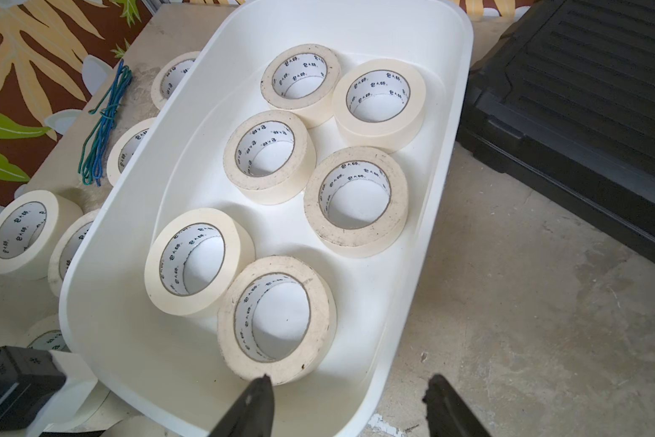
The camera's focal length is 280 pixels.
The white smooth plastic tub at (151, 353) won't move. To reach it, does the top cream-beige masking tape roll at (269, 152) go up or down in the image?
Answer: down
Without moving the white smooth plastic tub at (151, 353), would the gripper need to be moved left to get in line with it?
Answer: yes
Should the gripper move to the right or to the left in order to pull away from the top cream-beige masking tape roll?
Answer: right
